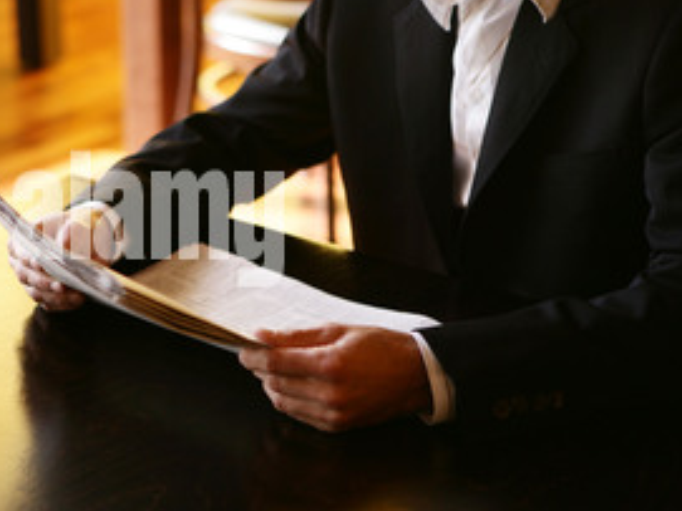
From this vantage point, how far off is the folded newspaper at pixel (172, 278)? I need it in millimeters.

Around 1843 mm.

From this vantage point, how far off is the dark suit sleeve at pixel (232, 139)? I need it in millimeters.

Around 2071 mm.

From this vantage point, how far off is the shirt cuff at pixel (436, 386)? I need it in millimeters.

Around 1628 mm.

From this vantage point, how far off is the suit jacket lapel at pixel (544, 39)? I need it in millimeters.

Around 1887 mm.

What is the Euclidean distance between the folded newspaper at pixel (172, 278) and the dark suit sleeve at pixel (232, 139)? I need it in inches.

Around 10.6 in.

